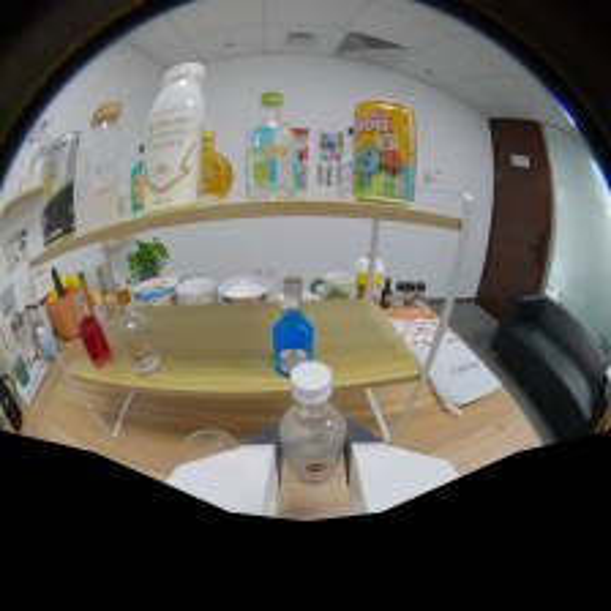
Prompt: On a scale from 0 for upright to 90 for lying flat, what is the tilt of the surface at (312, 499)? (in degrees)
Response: about 90°

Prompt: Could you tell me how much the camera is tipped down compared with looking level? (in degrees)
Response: about 28°

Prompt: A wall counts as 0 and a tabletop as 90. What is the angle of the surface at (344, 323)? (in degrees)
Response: about 88°

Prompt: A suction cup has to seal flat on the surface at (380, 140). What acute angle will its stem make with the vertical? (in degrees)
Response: about 89°

